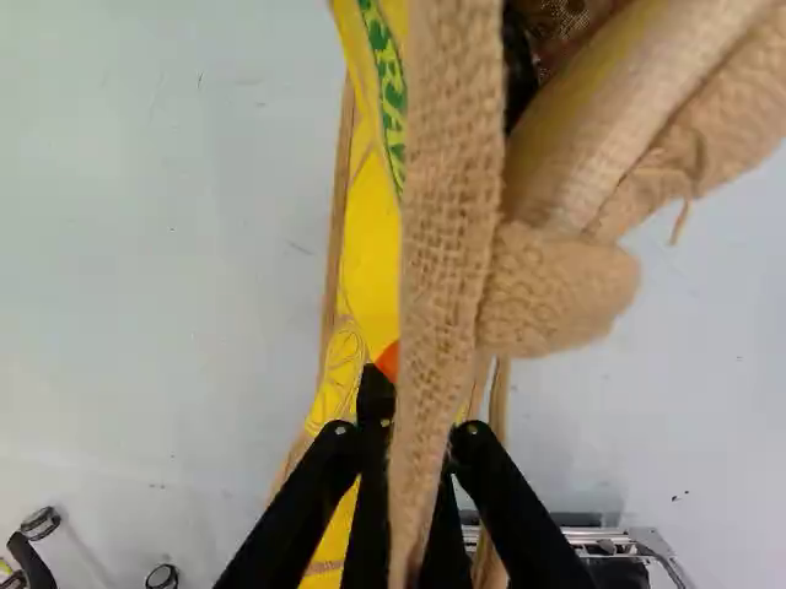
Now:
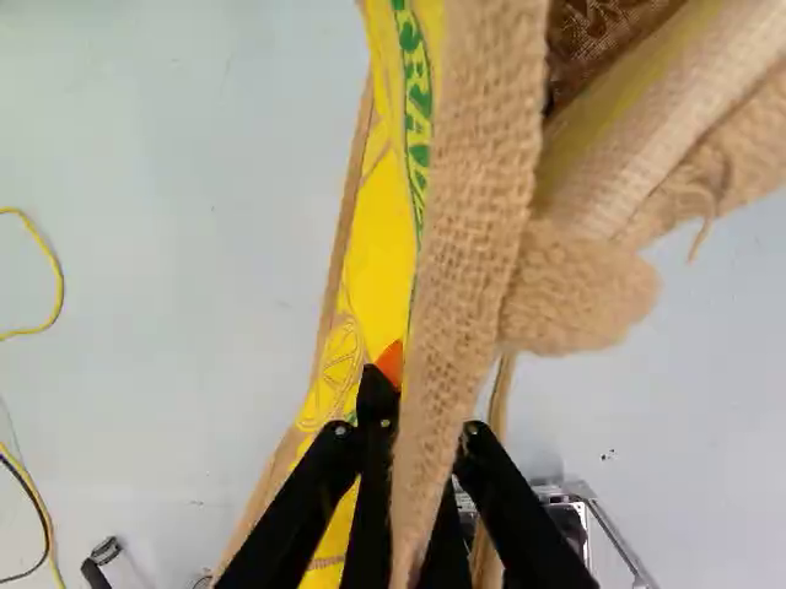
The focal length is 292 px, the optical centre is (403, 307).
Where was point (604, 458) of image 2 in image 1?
[675, 499]
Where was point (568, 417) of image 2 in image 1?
[648, 450]
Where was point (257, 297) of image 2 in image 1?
[257, 232]
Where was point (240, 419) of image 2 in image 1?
[218, 395]
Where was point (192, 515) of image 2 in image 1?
[149, 499]
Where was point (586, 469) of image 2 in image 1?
[649, 509]
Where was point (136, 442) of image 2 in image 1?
[78, 404]
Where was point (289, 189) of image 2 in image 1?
[327, 66]
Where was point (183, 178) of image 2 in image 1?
[160, 25]
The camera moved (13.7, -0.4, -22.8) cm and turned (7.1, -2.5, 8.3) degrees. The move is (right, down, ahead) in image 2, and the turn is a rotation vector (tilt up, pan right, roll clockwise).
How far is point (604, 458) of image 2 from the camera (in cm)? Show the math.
In image 1: (675, 499)
Lens distortion: too large to triangulate
Depth by eye ≈ 75.6 cm
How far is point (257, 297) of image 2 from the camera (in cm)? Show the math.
In image 1: (257, 232)
Lens distortion: small
With the camera's turn undone = (257, 232) rotated by (-7.1, 2.5, -8.3) degrees = (269, 290)
Parallax in x = 269 - 257 = 12 px
Pixels from centre = 269 - 403 = -134 px
Depth = (focal length × move right - pixels from centre × move ahead) / parallax = (292 × 13.7 - (-134) × (-22.8)) / 12 = (4000.4 - 3055.2) / 12 = 945.2 / 12 = 78.8 cm
